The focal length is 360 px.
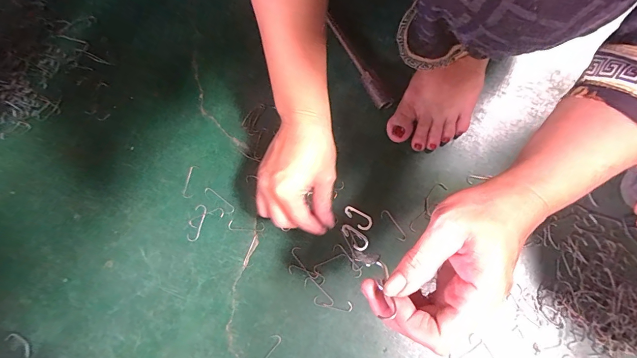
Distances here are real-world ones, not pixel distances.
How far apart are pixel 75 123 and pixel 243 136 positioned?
0.209 metres

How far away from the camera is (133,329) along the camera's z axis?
396mm

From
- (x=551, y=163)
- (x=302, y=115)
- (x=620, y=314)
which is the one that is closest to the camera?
(x=551, y=163)

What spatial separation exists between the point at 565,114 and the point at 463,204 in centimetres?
10.2

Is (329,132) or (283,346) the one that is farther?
(283,346)

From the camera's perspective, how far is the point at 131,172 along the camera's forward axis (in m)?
0.429

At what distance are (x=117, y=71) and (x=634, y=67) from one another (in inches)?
20.45

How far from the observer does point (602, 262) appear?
418 mm

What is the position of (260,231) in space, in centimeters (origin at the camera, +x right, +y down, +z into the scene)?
(-6.8, 6.2, 41.8)

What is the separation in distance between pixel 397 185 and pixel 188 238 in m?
0.257

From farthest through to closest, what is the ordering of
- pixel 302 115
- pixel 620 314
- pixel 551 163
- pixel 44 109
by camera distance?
pixel 44 109, pixel 620 314, pixel 302 115, pixel 551 163

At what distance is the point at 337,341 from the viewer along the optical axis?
0.398m

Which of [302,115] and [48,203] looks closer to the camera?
[302,115]

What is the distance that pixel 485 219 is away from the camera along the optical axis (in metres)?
0.214

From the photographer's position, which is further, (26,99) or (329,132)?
(26,99)

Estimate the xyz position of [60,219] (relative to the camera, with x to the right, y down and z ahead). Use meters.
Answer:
(-0.305, 0.048, 0.419)

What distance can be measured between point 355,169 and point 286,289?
16.4 cm

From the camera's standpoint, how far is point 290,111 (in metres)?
0.322

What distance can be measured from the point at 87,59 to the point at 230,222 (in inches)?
11.29

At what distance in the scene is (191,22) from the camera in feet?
1.577

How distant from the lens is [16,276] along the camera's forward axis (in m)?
0.403

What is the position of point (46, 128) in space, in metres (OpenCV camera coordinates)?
(-0.334, -0.062, 0.435)

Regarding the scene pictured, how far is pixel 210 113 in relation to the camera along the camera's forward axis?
45.2 centimetres
